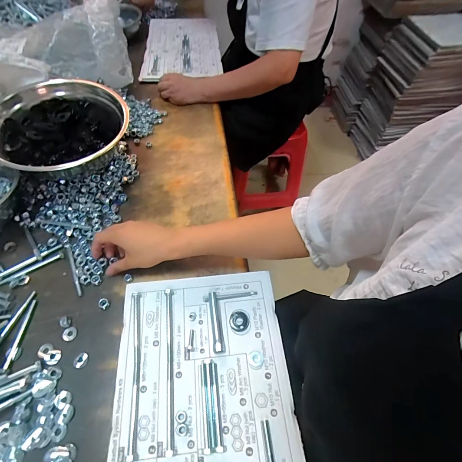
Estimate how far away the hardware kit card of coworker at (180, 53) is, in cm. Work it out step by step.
Edges: (140, 70), (223, 70)
Physical size ≈ 27.2 cm
Apparent size = 223 − 140 = 83 px
Focal length ≈ 280 px
Depth = focal length × physical size ÷ apparent size = 280 × 27.2 ÷ 83 = 91.8 cm
